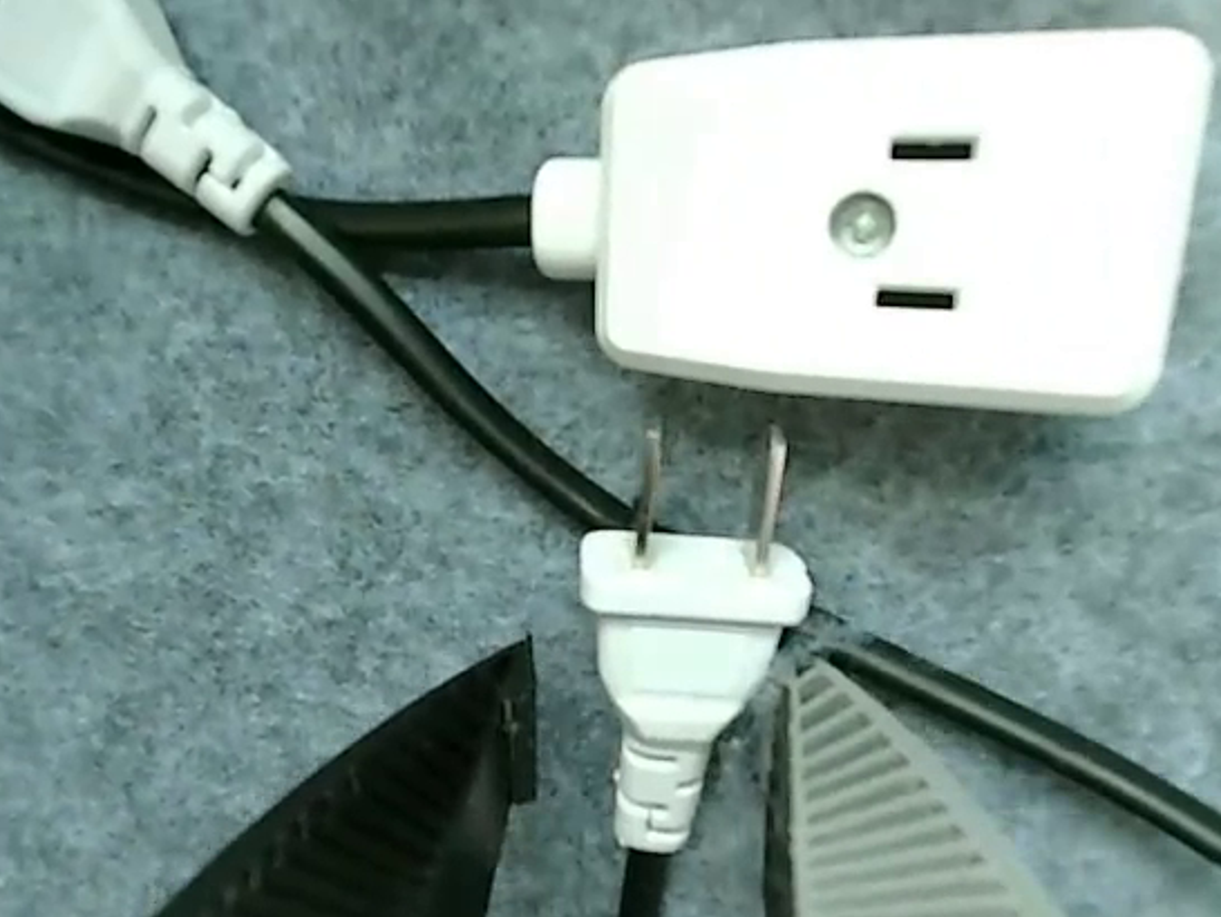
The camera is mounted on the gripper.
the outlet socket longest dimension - 68 millimeters.
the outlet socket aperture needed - 36 millimeters.
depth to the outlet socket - 106 millimeters.
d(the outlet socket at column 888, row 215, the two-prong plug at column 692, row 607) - 50 millimeters.
